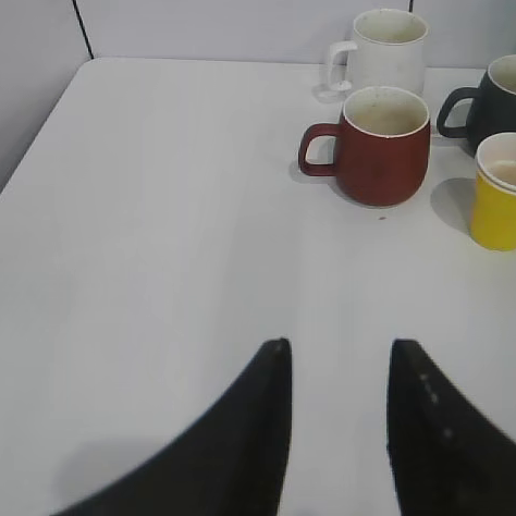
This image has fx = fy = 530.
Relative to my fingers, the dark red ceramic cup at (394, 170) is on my right.
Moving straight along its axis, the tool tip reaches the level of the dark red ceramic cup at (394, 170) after 14 inches.
